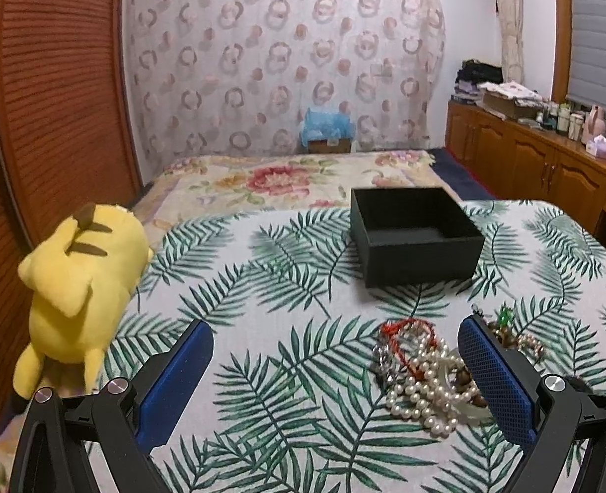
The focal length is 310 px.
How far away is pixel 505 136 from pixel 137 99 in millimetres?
2497

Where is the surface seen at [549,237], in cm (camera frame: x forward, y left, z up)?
(35.5, -37.3, 1.0)

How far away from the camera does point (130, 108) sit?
6.017ft

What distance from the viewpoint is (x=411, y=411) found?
0.190 m

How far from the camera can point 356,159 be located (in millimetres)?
1418

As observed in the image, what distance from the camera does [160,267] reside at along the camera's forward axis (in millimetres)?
359

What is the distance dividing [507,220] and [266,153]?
1.969 metres

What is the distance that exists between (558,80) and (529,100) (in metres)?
0.368

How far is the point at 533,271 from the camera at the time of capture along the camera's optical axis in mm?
302

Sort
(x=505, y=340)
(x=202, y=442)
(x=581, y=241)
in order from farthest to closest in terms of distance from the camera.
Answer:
1. (x=581, y=241)
2. (x=505, y=340)
3. (x=202, y=442)

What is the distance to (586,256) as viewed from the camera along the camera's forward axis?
307 millimetres

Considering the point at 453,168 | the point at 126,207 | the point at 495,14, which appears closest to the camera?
the point at 126,207

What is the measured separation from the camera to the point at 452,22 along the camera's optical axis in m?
1.632

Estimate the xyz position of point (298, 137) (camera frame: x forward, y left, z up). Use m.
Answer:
(2.121, 0.041, 0.787)

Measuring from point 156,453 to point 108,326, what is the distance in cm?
39.4

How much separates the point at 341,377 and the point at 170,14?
7.636ft

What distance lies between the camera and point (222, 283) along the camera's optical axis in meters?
0.331

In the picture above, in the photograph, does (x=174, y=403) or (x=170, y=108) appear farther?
(x=170, y=108)

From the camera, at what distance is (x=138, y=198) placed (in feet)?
3.747

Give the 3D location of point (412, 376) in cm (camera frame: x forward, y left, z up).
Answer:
(20.7, -8.0, -10.0)

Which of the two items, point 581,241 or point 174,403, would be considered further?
point 581,241

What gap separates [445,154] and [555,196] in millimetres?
641
